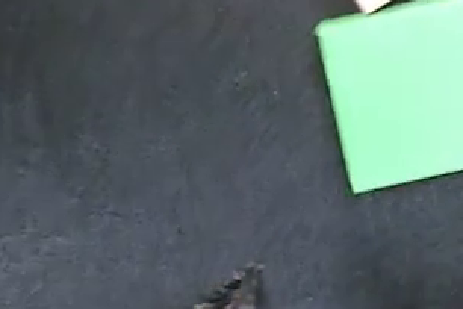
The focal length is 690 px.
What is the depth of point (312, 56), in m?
0.15
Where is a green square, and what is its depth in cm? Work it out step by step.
Position in the image: (418, 68)
Opposite edges: (405, 4), (443, 173)
Apparent size = √((443 - 405)² + (173 - 4)²) = 173 px
True size ≈ 3.7 cm
Distance from the camera = focal length × true size / apparent size = 690 × 3.7 / 173 = 14.8 cm
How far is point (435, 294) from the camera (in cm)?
17.6
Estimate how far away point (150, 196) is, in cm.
16.2
